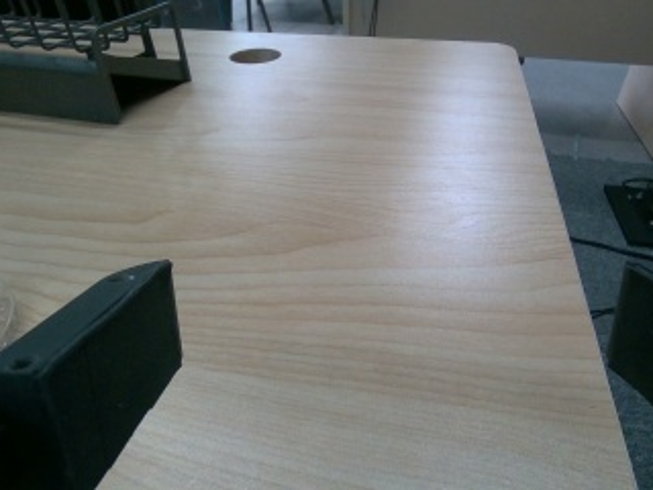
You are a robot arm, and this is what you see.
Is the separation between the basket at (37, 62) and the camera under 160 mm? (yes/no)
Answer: No
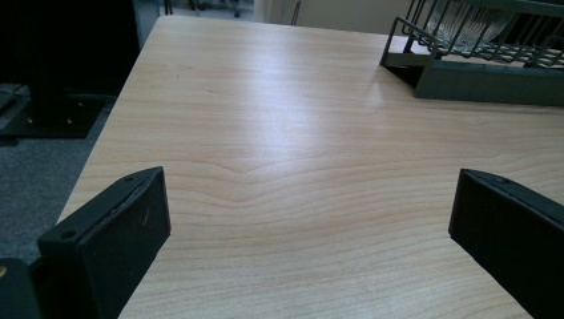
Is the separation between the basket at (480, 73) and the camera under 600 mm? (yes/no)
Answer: Yes
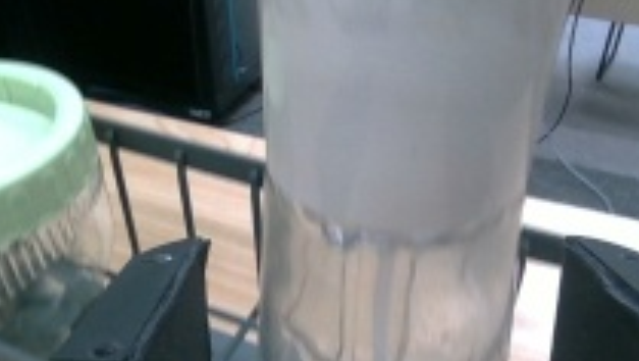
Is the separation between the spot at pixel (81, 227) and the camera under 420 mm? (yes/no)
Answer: Yes
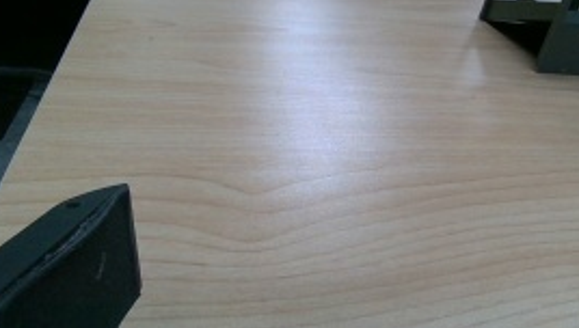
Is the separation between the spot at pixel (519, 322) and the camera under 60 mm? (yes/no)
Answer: No
